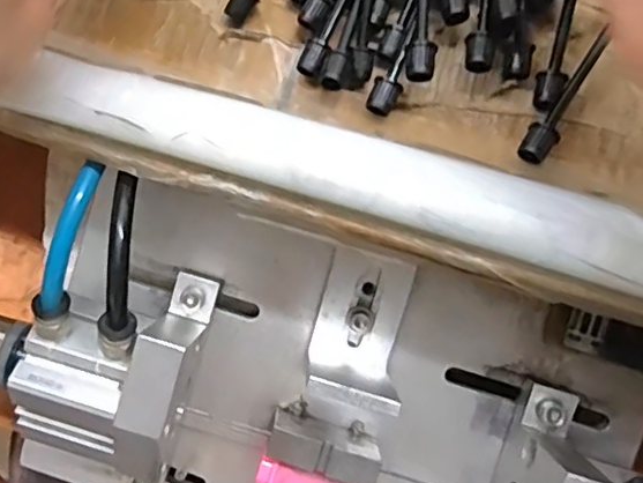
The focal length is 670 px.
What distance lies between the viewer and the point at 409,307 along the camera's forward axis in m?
0.316

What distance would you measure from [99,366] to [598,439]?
0.226 m

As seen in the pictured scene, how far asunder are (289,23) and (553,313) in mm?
176

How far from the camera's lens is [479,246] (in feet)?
0.761

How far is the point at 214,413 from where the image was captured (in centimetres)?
32.0

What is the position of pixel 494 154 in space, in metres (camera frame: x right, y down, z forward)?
(0.060, -0.031, 0.246)

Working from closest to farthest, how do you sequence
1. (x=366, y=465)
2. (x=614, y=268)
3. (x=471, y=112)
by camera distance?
1. (x=614, y=268)
2. (x=471, y=112)
3. (x=366, y=465)

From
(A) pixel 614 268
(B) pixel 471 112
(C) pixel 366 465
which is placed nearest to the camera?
(A) pixel 614 268

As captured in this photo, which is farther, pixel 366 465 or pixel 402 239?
pixel 366 465

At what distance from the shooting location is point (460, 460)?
0.322 m

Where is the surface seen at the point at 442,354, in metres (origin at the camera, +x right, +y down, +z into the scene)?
(0.055, 0.052, 0.320)

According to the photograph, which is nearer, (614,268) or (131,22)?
(614,268)

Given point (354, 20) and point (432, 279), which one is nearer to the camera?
point (354, 20)

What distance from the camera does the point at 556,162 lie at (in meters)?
0.244

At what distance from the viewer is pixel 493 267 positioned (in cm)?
23.6

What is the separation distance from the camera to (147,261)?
0.316 metres

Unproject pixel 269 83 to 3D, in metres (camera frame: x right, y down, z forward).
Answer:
(-0.020, -0.060, 0.251)

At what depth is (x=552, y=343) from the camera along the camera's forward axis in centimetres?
31.8

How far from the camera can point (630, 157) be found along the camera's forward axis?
24.9 centimetres

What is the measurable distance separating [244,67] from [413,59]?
65mm

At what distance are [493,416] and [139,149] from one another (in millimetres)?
203

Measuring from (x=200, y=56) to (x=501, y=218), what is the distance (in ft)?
0.411
